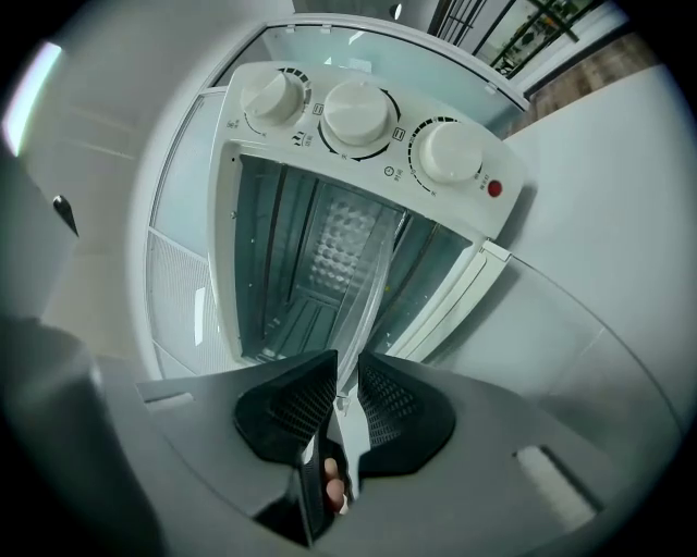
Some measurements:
Q: what depth is the spot at <412, 198> at
Answer in cm. Digits only.
A: 10.1
Q: depth from camera for the spot at <381, 122>
Answer in cm. Digits only.
A: 7.1
Q: Compare the depth of the spot at <316, 150> and the spot at <403, 350>. Which is farther?
A: spot at <403, 350>
Q: Give me the depth of the spot at <429, 146>. Answer in cm. Digits only.
A: 7.4
Q: What's the distance to the spot at <304, 320> from the camera position? Answer in cm. Digits only.
A: 37.4
